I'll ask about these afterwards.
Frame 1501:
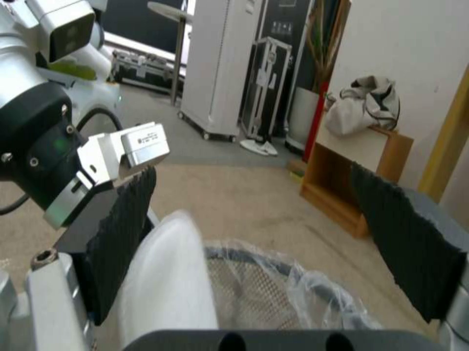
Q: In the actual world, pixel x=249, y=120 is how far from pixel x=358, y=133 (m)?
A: Around 1.2 m
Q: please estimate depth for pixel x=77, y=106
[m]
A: Around 1.1 m
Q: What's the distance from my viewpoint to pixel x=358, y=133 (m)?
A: Around 1.2 m
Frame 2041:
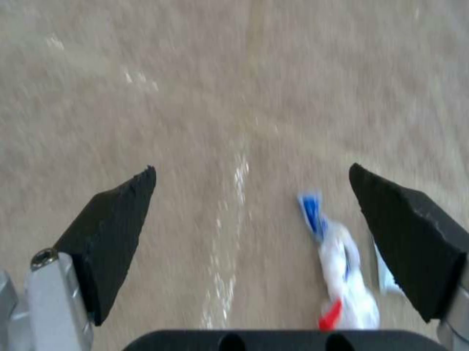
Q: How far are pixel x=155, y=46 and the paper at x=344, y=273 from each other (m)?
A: Around 0.5 m
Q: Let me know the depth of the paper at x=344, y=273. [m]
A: Around 0.4 m
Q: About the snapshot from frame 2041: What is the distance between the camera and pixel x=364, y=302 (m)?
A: Around 0.3 m
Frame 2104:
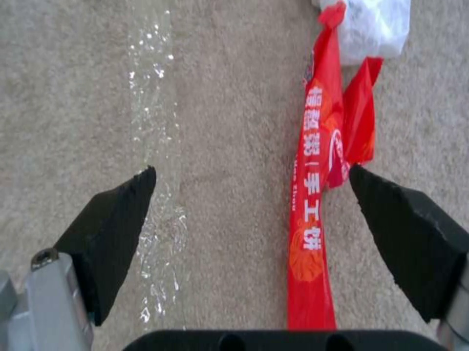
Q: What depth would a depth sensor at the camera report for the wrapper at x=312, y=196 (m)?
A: Around 0.2 m
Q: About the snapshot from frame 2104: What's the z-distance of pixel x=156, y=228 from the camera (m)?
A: Around 0.2 m
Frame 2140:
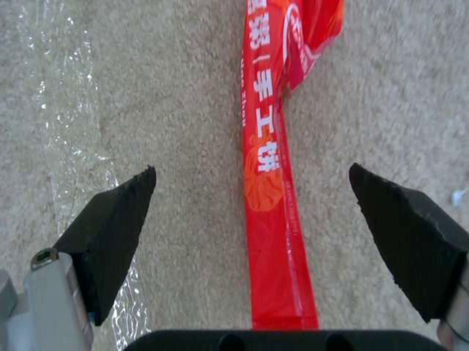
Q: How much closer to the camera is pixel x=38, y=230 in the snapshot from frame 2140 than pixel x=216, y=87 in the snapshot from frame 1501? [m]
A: 1.7 m
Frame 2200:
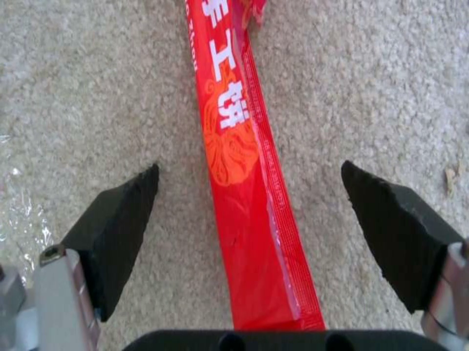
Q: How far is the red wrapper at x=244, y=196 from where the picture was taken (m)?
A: Around 0.1 m
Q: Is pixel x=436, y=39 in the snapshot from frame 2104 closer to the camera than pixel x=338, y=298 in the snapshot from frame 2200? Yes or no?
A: No
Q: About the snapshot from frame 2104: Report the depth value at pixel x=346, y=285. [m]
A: Around 0.2 m
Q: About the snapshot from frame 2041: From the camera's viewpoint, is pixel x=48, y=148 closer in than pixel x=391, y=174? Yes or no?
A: Yes
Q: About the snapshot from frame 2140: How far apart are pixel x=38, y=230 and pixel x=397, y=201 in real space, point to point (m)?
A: Around 0.2 m
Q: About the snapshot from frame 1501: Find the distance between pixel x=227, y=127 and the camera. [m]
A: Around 2.0 m
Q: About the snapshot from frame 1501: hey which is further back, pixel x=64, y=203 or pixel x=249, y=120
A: Pixel x=249, y=120
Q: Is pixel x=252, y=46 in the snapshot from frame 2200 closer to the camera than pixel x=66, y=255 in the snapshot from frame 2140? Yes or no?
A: No
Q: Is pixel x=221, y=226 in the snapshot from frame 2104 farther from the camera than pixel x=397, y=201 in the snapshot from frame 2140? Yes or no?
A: Yes
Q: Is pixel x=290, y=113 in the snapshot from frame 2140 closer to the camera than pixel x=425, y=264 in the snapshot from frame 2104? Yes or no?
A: No
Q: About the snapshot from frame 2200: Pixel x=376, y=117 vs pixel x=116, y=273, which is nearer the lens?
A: Pixel x=116, y=273
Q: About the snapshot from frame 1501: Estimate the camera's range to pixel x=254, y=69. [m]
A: Around 2.3 m
